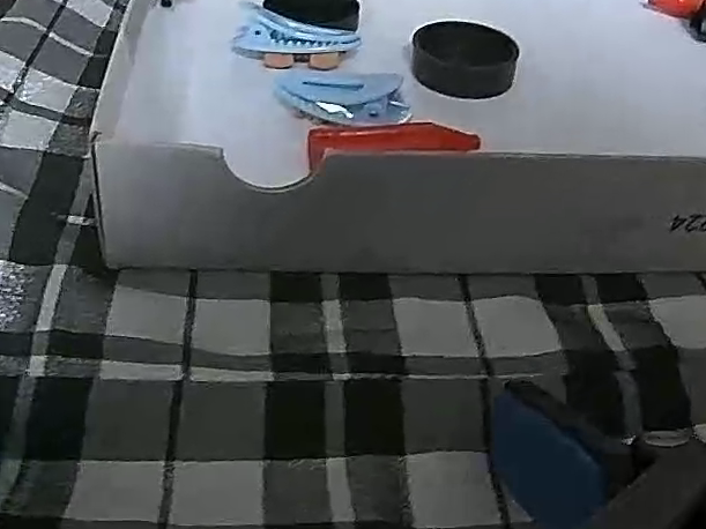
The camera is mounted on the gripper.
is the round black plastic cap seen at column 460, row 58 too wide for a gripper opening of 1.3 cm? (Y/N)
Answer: Y
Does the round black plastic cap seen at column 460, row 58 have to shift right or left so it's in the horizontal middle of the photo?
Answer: Left
